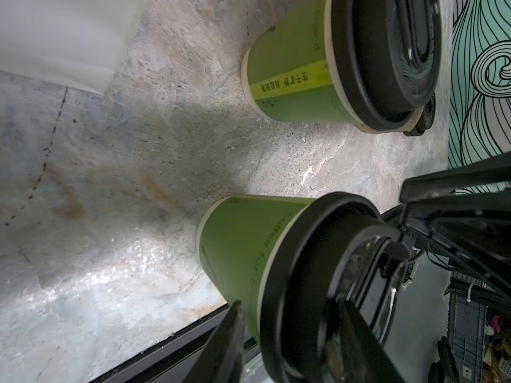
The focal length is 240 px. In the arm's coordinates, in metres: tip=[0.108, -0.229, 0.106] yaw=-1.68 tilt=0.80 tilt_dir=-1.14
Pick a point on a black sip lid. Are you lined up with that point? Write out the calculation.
Black sip lid: at (384, 6)
Spot straight below the gripper: (285, 314)
Error right in the image ≈ 0.040 m
Error up in the image ≈ 0.115 m
Image right, in the arm's axes = (cos(yaw), sin(yaw)) = (cos(-1.68), sin(-1.68)) = (-0.109, -0.994)
Image up, in the arm's axes = (-sin(yaw), cos(yaw)) = (0.994, -0.109)
Move = error right * image right + error up * image up = 0.040 * (-0.109, -0.994) + 0.115 * (0.994, -0.109) = (0.110, -0.052) m
Goal = tip + move = (0.108, -0.229) + (0.110, -0.052) = (0.218, -0.281) m
Distance to move = sqrt(0.110^2 + (-0.052)^2) = 0.122 m
Lined up (within 0.02 m)? 0.122 >= 0.02, so no
